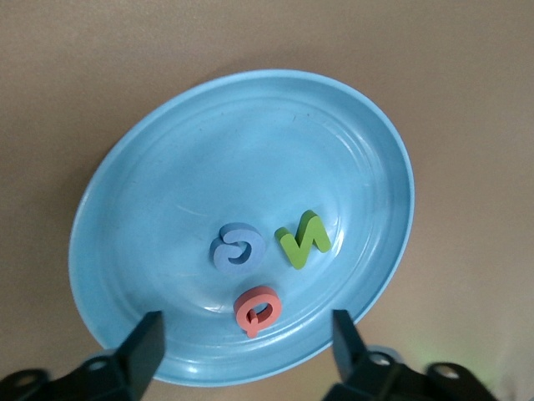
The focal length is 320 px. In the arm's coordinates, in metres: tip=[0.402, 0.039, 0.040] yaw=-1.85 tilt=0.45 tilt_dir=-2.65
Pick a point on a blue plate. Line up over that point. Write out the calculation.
Blue plate: at (168, 192)
Spot straight below the gripper: (230, 277)
Offset right in the picture ≈ -0.029 m
Offset up in the picture ≈ 0.057 m
Picture right, in the arm's axes = (cos(yaw), sin(yaw)) = (cos(-1.85), sin(-1.85)) = (-0.276, -0.961)
Picture up, in the arm's axes = (-sin(yaw), cos(yaw)) = (0.961, -0.276)
Move = offset right · picture right + offset up · picture up = -0.029 · (-0.276, -0.961) + 0.057 · (0.961, -0.276) = (0.063, 0.012) m
Target = tip + move = (0.402, 0.039) + (0.063, 0.012) = (0.465, 0.051) m
Distance to move = √(0.063² + 0.012²) = 0.064 m
Lined up to begin with (within 0.02 m)? 0.064 ≥ 0.02, so no
